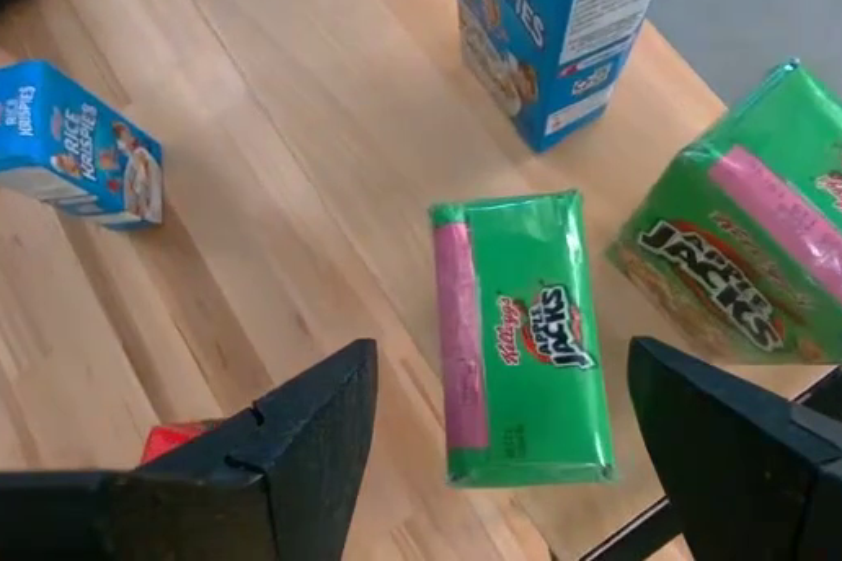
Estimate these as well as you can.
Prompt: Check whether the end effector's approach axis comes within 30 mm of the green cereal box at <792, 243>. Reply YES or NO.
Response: NO

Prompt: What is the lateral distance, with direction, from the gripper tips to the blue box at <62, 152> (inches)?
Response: 10.4 in to the left

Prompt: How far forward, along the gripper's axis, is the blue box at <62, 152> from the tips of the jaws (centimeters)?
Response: 24.2 cm

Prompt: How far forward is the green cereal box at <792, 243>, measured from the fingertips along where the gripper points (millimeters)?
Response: 29 mm

